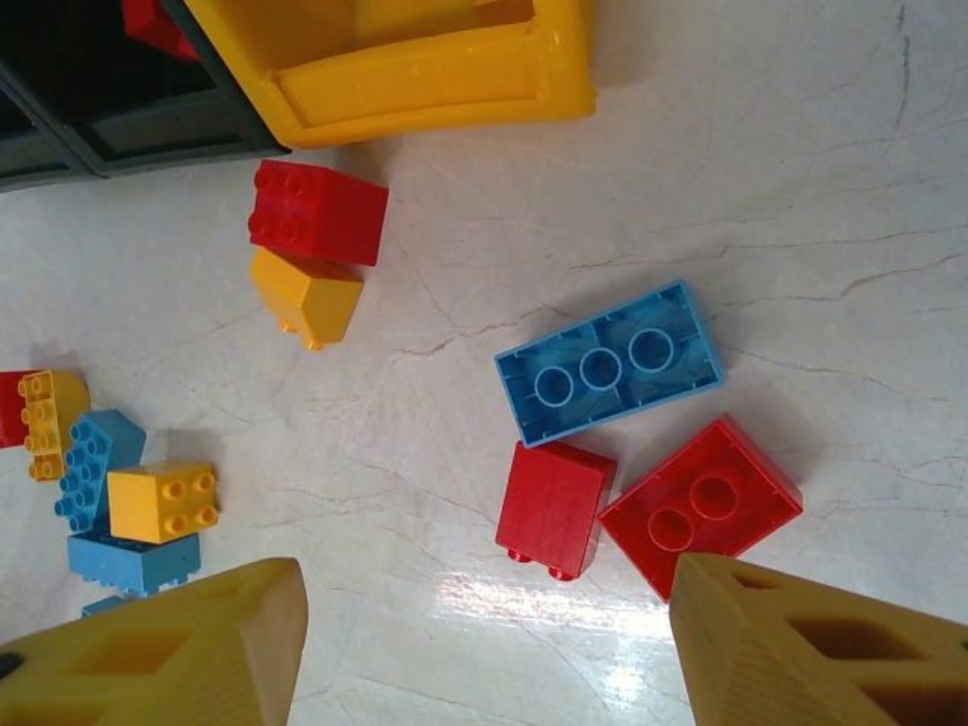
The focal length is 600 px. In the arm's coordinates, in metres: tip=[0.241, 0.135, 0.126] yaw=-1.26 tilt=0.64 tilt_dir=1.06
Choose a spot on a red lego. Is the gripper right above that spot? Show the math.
Red lego: pixel (717, 498)
Going straight down, the gripper lands at: (631, 478)
Offset right in the image ≈ 0.025 m
Offset up in the image ≈ -0.005 m
Image right, in the arm's axes = (cos(yaw), sin(yaw)) = (cos(-1.26), sin(-1.26)) = (0.306, -0.952)
Image up, in the arm's axes = (-sin(yaw), cos(yaw)) = (0.952, 0.306)
Move = offset right × image right + offset up × image up = 0.025 × (0.306, -0.952) + (-0.005) × (0.952, 0.306) = (0.003, -0.025) m
New position = tip + move = (0.241, 0.135) + (0.003, -0.025) = (0.244, 0.110) m
Length of the move = √(0.003² + (-0.025)²) = 0.025 m
Lined up (within 0.02 m)? 0.025 ≥ 0.02, so no
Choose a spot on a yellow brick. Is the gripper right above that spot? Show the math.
Yellow brick: pixel (162, 502)
Going straight down, the gripper lands at: (631, 478)
Offset right in the image ≈ -0.214 m
Offset up in the image ≈ -0.028 m
Image right, in the arm's axes = (cos(yaw), sin(yaw)) = (cos(-1.26), sin(-1.26)) = (0.306, -0.952)
Image up, in the arm's axes = (-sin(yaw), cos(yaw)) = (0.952, 0.306)
Move = offset right × image right + offset up × image up = -0.214 × (0.306, -0.952) + (-0.028) × (0.952, 0.306) = (-0.092, 0.195) m
New position = tip + move = (0.241, 0.135) + (-0.092, 0.195) = (0.149, 0.330) m
Length of the move = √((-0.092)² + 0.195²) = 0.216 m
Lined up (within 0.02 m)? 0.216 ≥ 0.02, so no
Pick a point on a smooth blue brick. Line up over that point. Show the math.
Smooth blue brick: pixel (640, 356)
Going straight down, the gripper lands at: (631, 478)
Offset right in the image ≈ 0.003 m
Offset up in the image ≈ 0.037 m
Image right, in the arm's axes = (cos(yaw), sin(yaw)) = (cos(-1.26), sin(-1.26)) = (0.306, -0.952)
Image up, in the arm's axes = (-sin(yaw), cos(yaw)) = (0.952, 0.306)
Move = offset right × image right + offset up × image up = 0.003 × (0.306, -0.952) + 0.037 × (0.952, 0.306) = (0.036, 0.008) m
New position = tip + move = (0.241, 0.135) + (0.036, 0.008) = (0.277, 0.143) m
Length of the move = √(0.036² + 0.008²) = 0.037 m
Lined up to begin with (within 0.02 m)? 0.037 ≥ 0.02, so no
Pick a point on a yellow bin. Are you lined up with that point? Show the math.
Yellow bin: pixel (335, 71)
Going straight down, the gripper lands at: (631, 478)
Offset right in the image ≈ -0.090 m
Offset up in the image ≈ 0.132 m
Image right, in the arm's axes = (cos(yaw), sin(yaw)) = (cos(-1.26), sin(-1.26)) = (0.306, -0.952)
Image up, in the arm's axes = (-sin(yaw), cos(yaw)) = (0.952, 0.306)
Move = offset right × image right + offset up × image up = -0.090 × (0.306, -0.952) + 0.132 × (0.952, 0.306) = (0.098, 0.126) m
New position = tip + move = (0.241, 0.135) + (0.098, 0.126) = (0.339, 0.261) m
Length of the move = √(0.098² + 0.126²) = 0.160 m
Lined up (within 0.02 m)? 0.160 ≥ 0.02, so no
